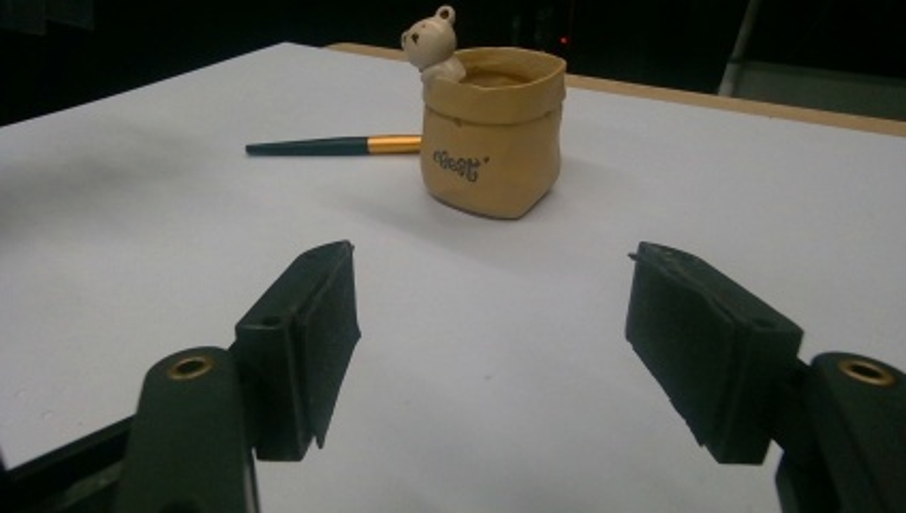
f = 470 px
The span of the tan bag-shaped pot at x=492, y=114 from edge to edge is 7.4 centimeters.
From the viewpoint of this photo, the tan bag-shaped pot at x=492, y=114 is 23.0 centimeters away.
